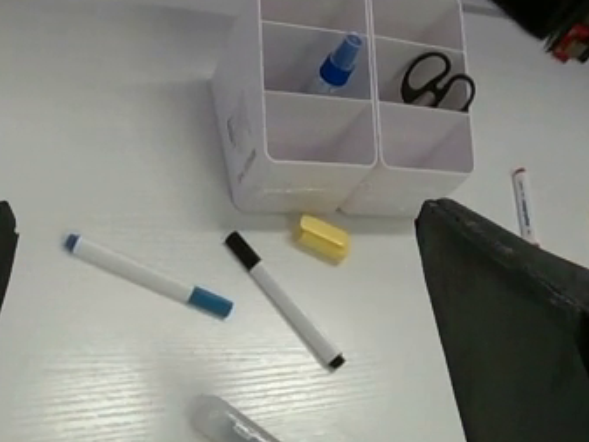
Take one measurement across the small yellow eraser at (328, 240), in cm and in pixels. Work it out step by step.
True size ~ 4.3 cm
Endpoints: (298, 225), (348, 250)
Size in the image = sqrt((348 - 298)**2 + (250 - 225)**2) = 56 px
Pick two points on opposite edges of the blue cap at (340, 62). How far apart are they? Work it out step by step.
True size ~ 4.3 cm
Endpoints: (327, 83), (359, 35)
Size in the image = sqrt((359 - 327)**2 + (83 - 35)**2) = 58 px
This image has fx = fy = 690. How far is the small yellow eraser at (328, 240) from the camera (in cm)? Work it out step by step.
Depth = focal length * true size / size in the image = 690 * 4.3 / 56 = 53.0 cm
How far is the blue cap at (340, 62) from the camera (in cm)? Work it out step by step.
Depth = focal length * true size / size in the image = 690 * 4.3 / 58 = 51.2 cm
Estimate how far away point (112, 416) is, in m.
0.404
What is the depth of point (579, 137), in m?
0.759
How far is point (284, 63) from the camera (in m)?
0.543
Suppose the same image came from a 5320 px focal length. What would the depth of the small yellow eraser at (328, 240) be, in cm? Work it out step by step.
Depth = focal length * true size / size in the image = 5320 * 4.3 / 56 = 408.5 cm
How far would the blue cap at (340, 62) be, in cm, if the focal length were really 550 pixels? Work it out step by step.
Depth = focal length * true size / size in the image = 550 * 4.3 / 58 = 40.8 cm
